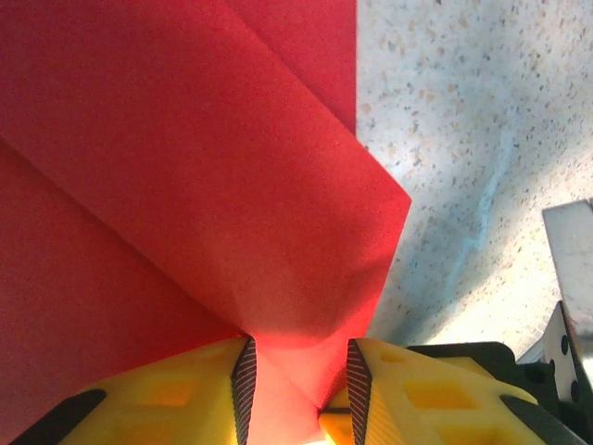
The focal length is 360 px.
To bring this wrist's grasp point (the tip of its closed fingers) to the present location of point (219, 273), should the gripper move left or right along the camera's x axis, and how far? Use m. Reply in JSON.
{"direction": "left", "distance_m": 0.019}

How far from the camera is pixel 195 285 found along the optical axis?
8.0 cm

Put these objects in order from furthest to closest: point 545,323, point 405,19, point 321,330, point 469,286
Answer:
point 545,323 → point 469,286 → point 321,330 → point 405,19

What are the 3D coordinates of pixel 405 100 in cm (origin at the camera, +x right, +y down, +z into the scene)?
(2.9, -3.2, 9.6)

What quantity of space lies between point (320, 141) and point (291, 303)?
44 mm

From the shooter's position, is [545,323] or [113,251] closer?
[113,251]

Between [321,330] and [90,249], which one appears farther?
[321,330]

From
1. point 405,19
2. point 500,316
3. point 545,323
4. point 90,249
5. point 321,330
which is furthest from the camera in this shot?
point 545,323

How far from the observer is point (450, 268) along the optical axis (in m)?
0.156

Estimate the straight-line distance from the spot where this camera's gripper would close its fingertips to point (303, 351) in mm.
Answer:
18

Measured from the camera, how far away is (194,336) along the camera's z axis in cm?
8.5

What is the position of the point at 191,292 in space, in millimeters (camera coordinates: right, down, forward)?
(-24, 16, 81)

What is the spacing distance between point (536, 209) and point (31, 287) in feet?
0.721

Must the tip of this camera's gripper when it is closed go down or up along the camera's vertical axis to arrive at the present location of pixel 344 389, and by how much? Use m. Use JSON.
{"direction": "down", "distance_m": 0.031}

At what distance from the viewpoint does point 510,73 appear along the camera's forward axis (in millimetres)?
121

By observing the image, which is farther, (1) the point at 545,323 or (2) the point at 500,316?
(1) the point at 545,323

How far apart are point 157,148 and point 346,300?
70mm

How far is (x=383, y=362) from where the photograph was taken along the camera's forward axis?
73mm

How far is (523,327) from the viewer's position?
0.937 ft

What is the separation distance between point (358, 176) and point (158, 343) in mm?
61

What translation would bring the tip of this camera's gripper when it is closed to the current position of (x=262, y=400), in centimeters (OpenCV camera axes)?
(-1.2, 2.1, 1.9)

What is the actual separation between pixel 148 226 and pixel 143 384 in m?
0.029

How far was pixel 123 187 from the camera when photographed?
6.3 cm

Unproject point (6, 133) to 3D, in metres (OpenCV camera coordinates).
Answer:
(-0.041, -0.013, 0.051)

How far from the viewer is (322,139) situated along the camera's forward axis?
81 mm

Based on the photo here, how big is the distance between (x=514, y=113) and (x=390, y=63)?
7.6cm

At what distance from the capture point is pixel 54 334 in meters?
0.066
